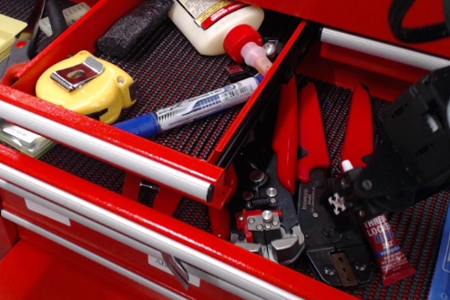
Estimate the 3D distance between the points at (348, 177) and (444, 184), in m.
0.070
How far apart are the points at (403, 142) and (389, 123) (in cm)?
1.3
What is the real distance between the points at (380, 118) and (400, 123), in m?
0.014
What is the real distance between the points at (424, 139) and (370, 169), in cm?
3.1
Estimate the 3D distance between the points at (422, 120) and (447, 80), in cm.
2.3
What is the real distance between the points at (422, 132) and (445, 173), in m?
0.025
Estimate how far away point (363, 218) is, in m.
0.307
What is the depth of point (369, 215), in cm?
30.3
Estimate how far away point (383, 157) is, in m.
0.302
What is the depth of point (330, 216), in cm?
34.9
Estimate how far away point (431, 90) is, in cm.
27.5
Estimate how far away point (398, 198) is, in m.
0.372
